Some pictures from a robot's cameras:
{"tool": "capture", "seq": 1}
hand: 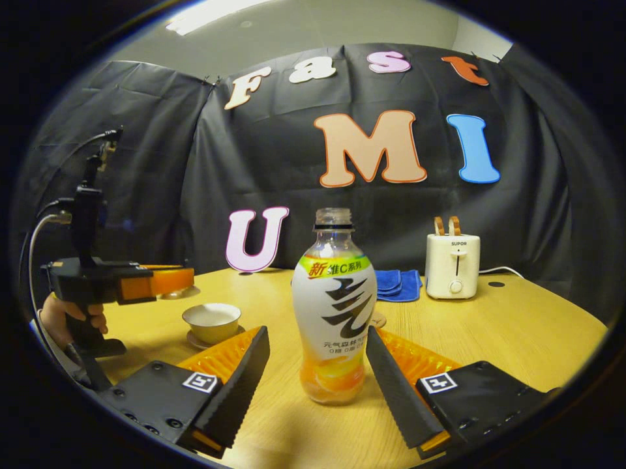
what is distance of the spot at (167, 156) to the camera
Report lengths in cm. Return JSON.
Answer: {"result_cm": 81.9}
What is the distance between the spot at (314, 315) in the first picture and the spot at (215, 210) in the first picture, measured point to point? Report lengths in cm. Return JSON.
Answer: {"result_cm": 90.6}
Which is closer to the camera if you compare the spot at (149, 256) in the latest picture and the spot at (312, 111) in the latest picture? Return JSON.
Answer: {"result": "spot at (312, 111) in the latest picture"}
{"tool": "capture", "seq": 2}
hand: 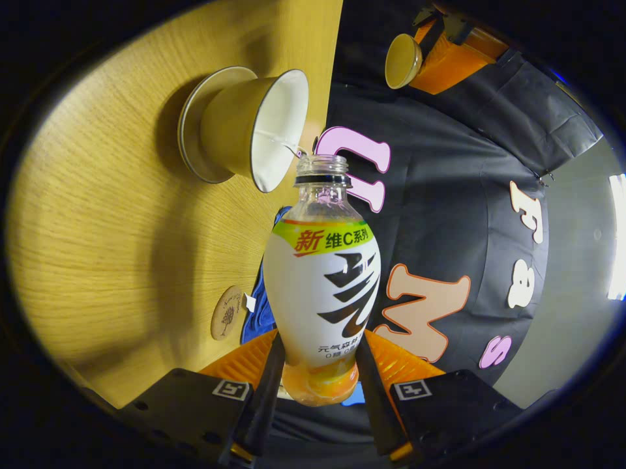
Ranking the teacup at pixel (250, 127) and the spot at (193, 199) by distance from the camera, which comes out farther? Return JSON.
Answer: {"result": "spot at (193, 199)"}
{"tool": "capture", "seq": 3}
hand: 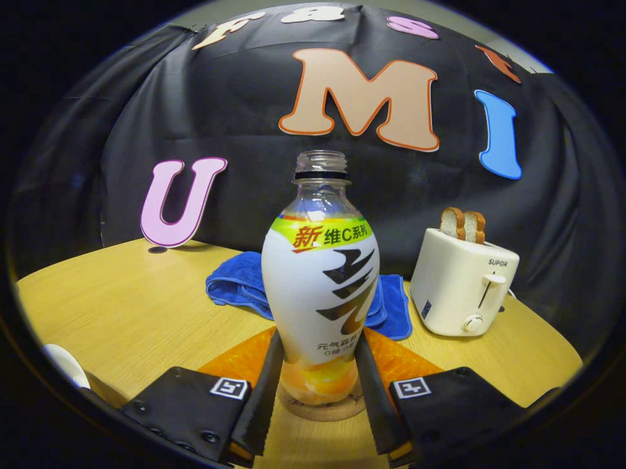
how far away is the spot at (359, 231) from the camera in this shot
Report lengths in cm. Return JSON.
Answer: {"result_cm": 8.8}
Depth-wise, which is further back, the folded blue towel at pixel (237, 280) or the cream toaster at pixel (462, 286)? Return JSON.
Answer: {"result": "folded blue towel"}
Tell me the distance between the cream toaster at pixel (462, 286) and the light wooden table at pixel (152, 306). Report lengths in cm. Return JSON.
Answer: {"result_cm": 43.1}
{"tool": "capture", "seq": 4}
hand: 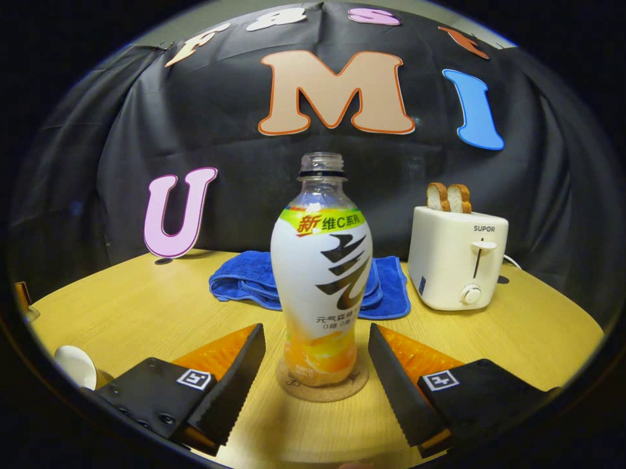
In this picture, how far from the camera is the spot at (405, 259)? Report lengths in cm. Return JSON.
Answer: {"result_cm": 47.6}
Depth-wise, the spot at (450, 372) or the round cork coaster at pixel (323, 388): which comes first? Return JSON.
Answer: {"result": "spot at (450, 372)"}
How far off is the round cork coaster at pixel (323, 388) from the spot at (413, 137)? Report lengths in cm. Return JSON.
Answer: {"result_cm": 53.0}
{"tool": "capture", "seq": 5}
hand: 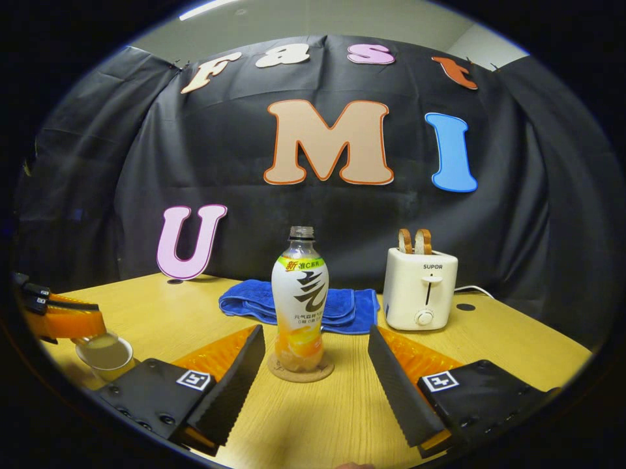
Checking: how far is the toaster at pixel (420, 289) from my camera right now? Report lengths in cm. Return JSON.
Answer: {"result_cm": 31.0}
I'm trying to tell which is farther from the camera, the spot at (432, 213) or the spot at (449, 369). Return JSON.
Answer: {"result": "spot at (432, 213)"}
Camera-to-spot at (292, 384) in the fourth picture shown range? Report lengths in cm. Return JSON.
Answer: {"result_cm": 13.3}
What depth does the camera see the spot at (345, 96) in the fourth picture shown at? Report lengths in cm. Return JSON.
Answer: {"result_cm": 39.0}
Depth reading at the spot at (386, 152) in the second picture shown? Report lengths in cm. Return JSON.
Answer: {"result_cm": 67.3}
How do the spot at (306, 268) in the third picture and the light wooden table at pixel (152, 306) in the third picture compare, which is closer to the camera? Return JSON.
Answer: {"result": "spot at (306, 268) in the third picture"}
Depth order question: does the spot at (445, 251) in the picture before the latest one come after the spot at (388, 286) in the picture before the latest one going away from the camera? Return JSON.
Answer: {"result": false}
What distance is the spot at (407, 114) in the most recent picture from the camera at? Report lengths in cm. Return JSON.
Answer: {"result_cm": 50.5}
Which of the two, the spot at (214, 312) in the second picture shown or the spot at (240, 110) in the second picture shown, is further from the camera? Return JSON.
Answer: {"result": "spot at (214, 312) in the second picture shown"}
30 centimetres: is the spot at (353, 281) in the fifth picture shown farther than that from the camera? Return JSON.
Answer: {"result": true}
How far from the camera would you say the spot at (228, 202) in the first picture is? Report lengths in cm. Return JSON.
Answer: {"result_cm": 87.3}
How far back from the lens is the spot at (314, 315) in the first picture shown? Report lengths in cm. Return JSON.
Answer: {"result_cm": 12.5}
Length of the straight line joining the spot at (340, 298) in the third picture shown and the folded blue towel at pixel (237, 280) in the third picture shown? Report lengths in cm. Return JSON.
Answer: {"result_cm": 25.4}
